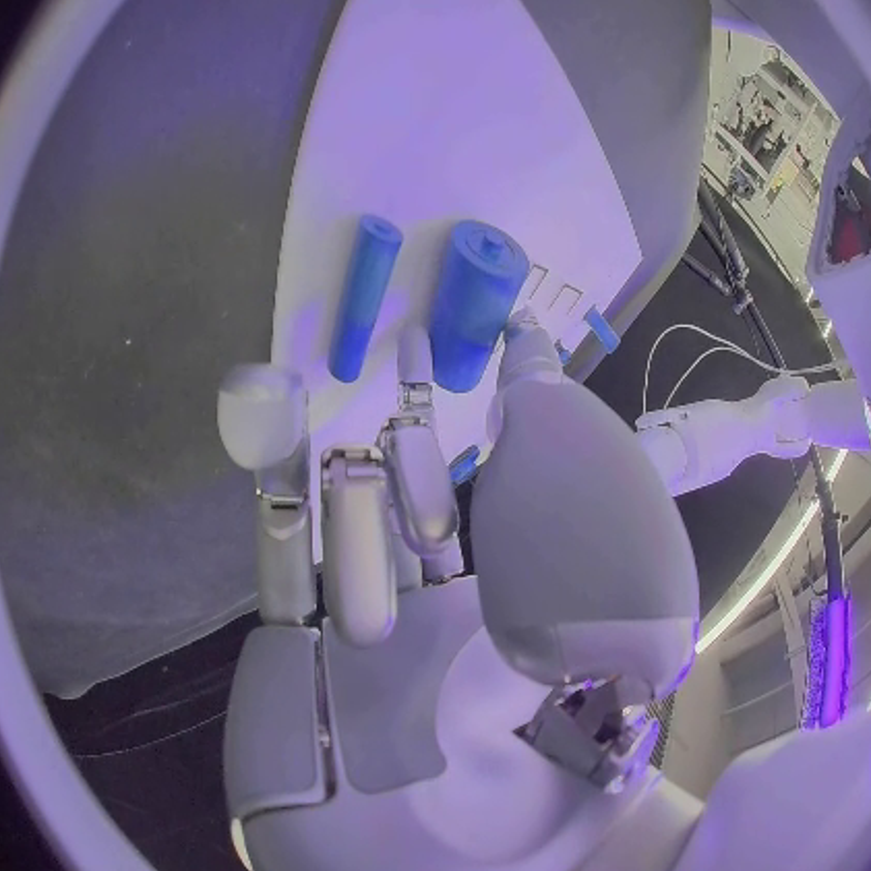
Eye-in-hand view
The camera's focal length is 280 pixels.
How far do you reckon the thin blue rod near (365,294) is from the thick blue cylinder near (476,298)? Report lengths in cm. It's about 4.1 cm.
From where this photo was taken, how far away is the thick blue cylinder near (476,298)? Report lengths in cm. The camera is 10.1 cm from the thick blue cylinder near (476,298).
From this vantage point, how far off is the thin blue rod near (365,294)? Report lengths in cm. Somewhere near 8.1 cm.
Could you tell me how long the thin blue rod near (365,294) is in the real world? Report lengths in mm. 49 mm.
